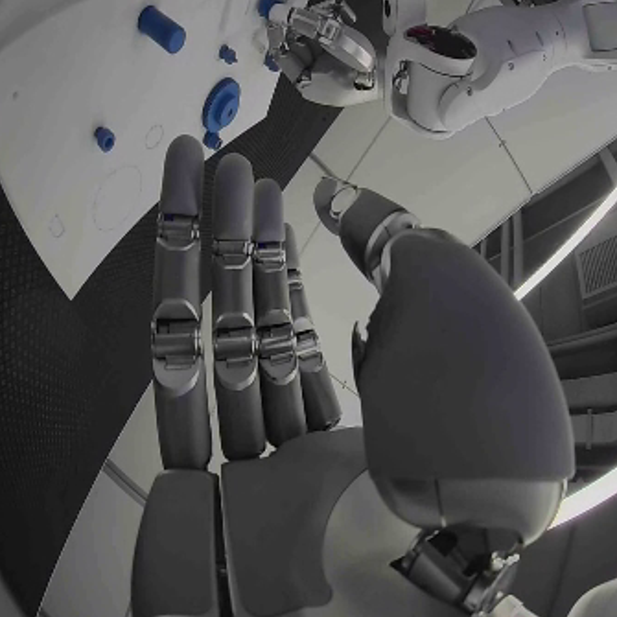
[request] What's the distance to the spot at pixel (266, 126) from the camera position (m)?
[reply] Estimated at 0.473 m.
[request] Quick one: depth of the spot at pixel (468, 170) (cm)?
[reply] The depth is 126.3 cm.
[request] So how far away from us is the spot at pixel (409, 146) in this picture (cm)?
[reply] 142.1 cm from the camera.
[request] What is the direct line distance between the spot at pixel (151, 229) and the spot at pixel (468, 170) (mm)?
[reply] Estimated: 1672 mm.
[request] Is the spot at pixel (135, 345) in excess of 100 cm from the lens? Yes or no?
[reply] No.
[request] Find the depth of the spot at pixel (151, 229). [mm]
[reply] About 322 mm from the camera.
